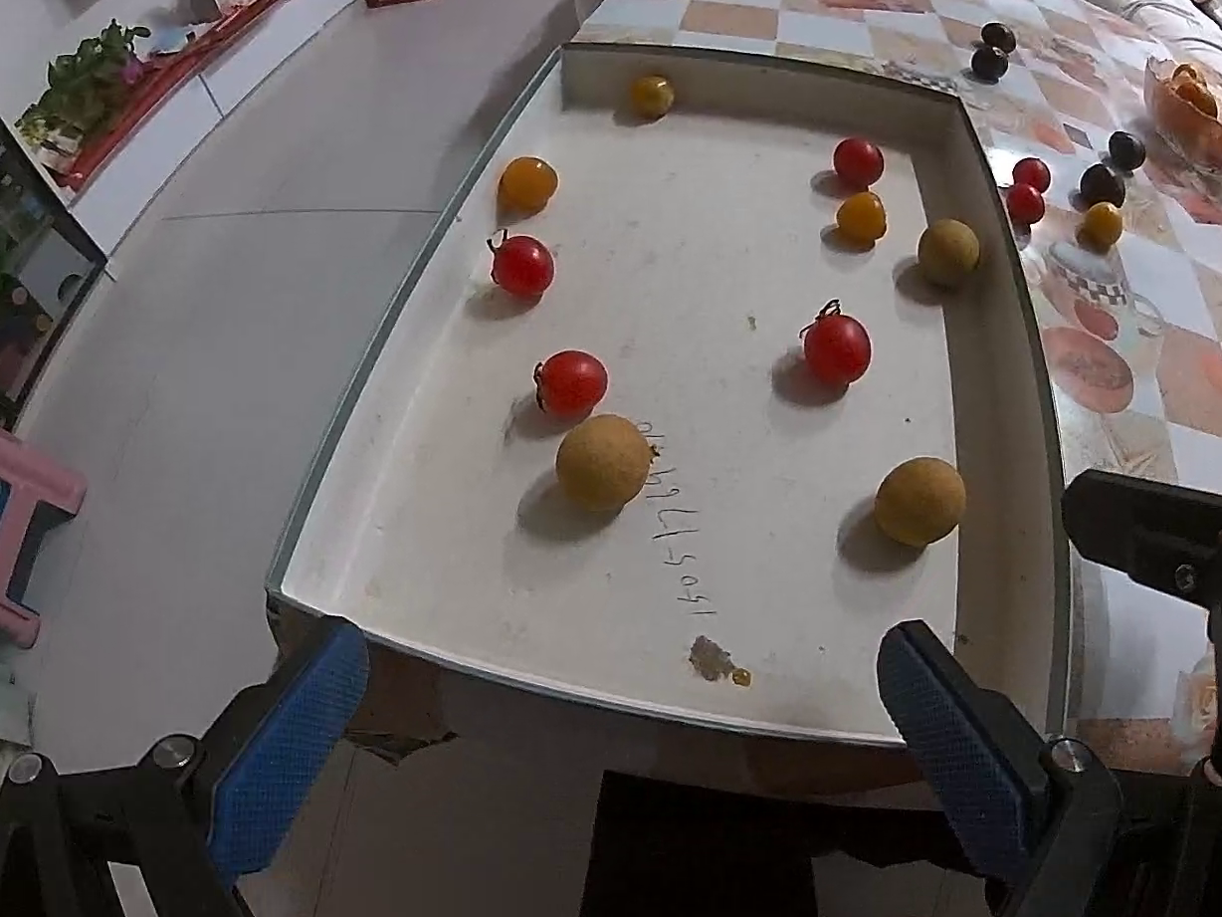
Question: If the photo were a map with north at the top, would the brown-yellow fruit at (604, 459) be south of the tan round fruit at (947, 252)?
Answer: yes

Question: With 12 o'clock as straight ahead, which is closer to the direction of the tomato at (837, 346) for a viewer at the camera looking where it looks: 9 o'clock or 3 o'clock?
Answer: 3 o'clock

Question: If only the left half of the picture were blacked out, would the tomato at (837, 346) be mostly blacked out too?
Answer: no

